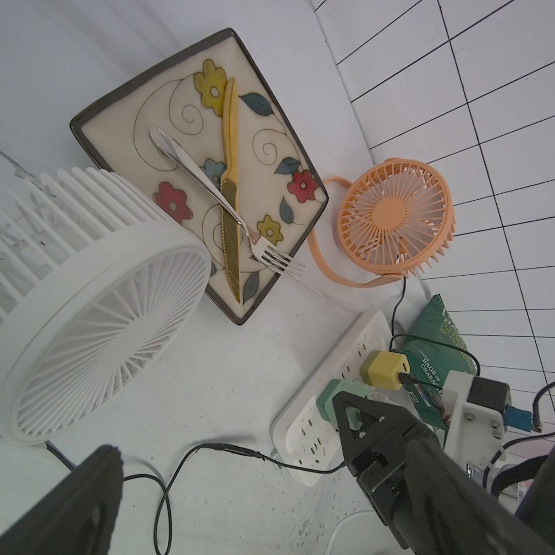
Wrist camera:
- gripper-closest of the yellow plug block at (384, 365) and the power strip at (304, 436): power strip
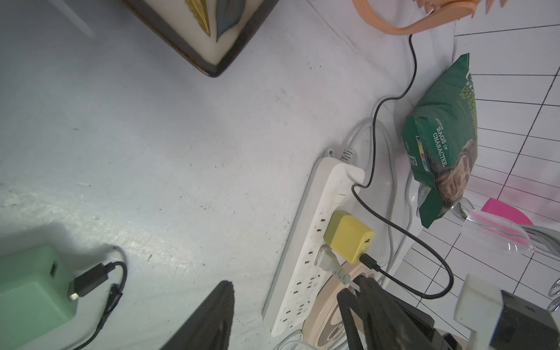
- gripper-closest of the power strip at (298, 282) and the yellow plug block at (348, 236): yellow plug block
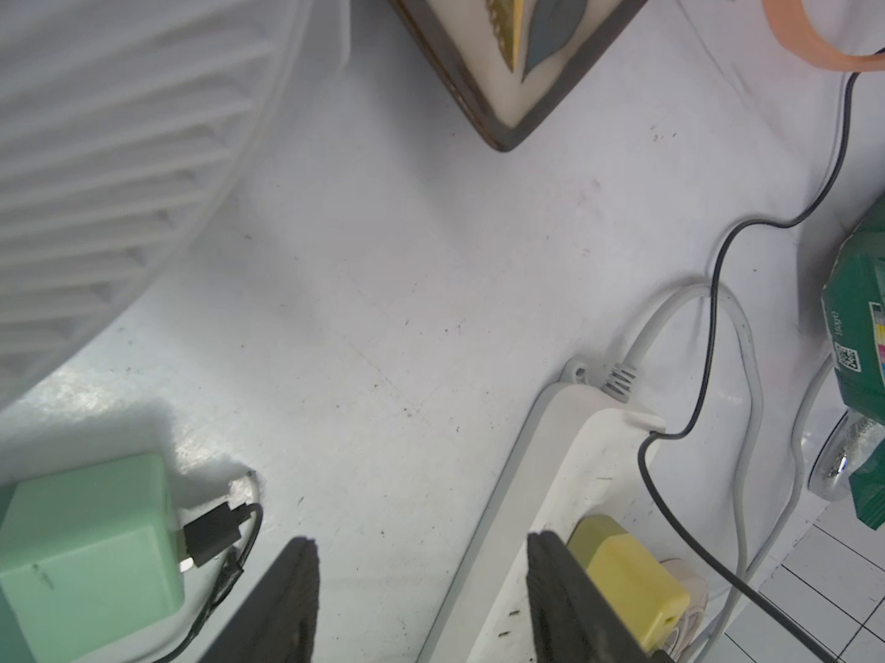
- gripper-closest of the green adapter at (48, 570) and the yellow plug block at (642, 590): green adapter
